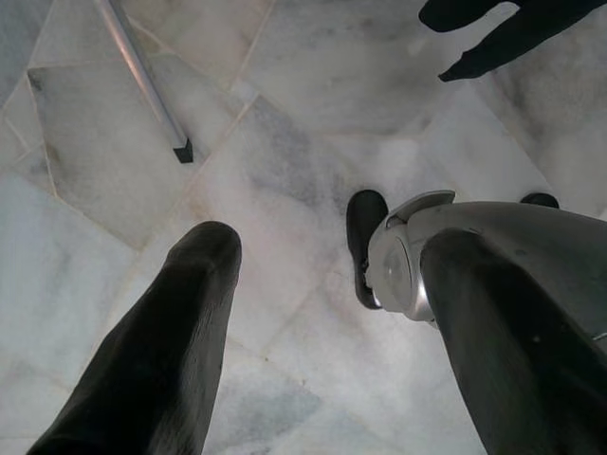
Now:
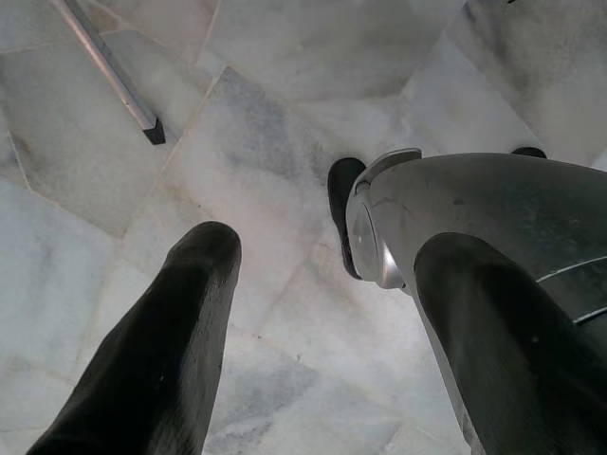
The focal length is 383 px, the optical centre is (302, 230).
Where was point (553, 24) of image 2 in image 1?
[569, 81]
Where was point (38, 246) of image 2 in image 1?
[57, 253]
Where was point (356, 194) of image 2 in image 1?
[387, 228]
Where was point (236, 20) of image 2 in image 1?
[272, 53]
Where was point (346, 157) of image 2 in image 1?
[366, 190]
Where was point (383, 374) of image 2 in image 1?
[386, 406]
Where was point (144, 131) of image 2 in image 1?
[174, 149]
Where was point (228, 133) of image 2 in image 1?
[254, 157]
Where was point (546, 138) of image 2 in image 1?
[559, 186]
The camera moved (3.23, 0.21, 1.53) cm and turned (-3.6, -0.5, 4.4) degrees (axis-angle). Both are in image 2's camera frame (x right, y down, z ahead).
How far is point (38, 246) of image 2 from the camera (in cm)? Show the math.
Same point in image 1: (57, 253)
Lens distortion: small
Without the rotation = (57, 253) rotated by (3.6, 0.5, -4.4) degrees = (64, 247)
Parallax in x = 64 - 38 = 26 px
Pixels from centre = 64 - 302 = -238 px
Depth = (focal length * move right - pixels from centre * move ahead) / parallax = (383 * 3.23 - (-238) * 1.53) / 26 = (1237.09 - (-364.14)) / 26 = 1601.23 / 26 = 61.6 cm
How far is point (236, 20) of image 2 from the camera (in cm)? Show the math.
Same point in image 1: (272, 53)
Lens distortion: small
Without the rotation = (272, 53) rotated by (3.6, 0.5, -4.4) degrees = (260, 26)
Parallax in x = 260 - 236 = 24 px
Pixels from centre = 260 - 302 = -42 px
Depth = (focal length * move right - pixels from centre * move ahead) / parallax = (383 * 3.23 - (-42) * 1.53) / 24 = (1237.09 - (-64.26)) / 24 = 1301.35 / 24 = 54.2 cm
